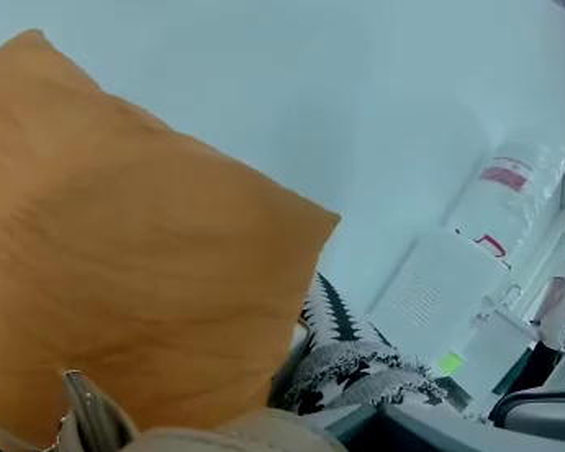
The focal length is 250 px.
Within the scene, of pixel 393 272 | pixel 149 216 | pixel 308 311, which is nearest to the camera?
pixel 149 216

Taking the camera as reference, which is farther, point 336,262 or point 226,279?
point 336,262

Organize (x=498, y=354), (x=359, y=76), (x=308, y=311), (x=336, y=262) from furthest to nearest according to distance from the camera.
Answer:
1. (x=498, y=354)
2. (x=336, y=262)
3. (x=359, y=76)
4. (x=308, y=311)

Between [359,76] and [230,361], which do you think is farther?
[359,76]

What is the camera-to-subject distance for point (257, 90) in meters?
0.501

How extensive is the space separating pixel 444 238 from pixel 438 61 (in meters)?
0.542

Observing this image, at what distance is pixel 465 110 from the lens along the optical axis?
67.8 cm

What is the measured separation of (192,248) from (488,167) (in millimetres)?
904

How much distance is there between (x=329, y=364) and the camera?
0.857 ft

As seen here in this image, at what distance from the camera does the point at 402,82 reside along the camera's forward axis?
0.581 meters

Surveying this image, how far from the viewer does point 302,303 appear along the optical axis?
281mm

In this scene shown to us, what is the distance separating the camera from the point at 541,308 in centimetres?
92.7

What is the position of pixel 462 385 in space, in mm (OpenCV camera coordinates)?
(1179, 1083, 1149)

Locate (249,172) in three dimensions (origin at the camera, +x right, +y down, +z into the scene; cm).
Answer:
(-3.8, -6.1, 30.4)

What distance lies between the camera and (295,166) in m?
0.583

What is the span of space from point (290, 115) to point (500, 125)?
881 millimetres

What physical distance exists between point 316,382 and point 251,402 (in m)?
0.090

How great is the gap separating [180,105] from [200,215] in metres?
0.324

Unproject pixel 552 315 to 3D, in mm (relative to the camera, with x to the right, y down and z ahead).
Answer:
(1580, 459, 830)

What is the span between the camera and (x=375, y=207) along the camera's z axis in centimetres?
70.1

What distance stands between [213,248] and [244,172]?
0.330 feet

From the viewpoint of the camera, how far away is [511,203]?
56.1 cm

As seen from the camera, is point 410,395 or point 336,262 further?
point 336,262
